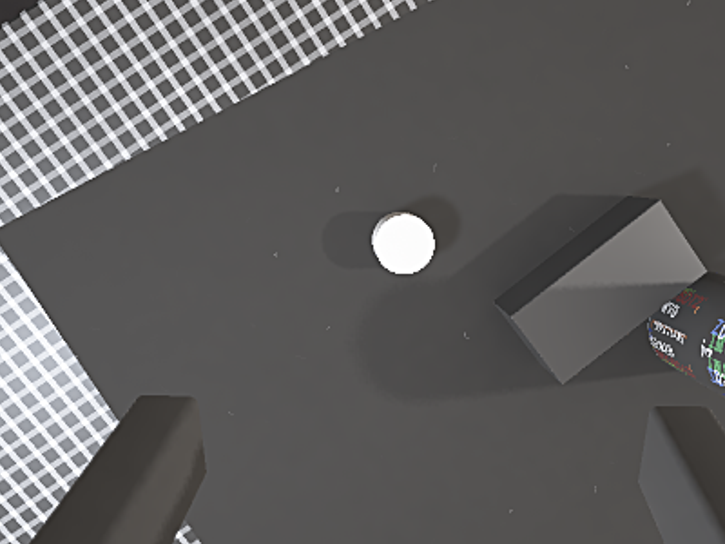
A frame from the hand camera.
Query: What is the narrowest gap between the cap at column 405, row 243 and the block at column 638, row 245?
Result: 42 mm
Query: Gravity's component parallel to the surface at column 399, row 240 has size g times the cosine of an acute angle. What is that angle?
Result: 90°
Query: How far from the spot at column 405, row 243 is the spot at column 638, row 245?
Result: 105 mm
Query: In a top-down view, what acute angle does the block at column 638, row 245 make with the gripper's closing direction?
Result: 39°
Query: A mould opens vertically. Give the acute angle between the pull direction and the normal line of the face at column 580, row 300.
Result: 0°
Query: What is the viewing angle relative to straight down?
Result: 9°
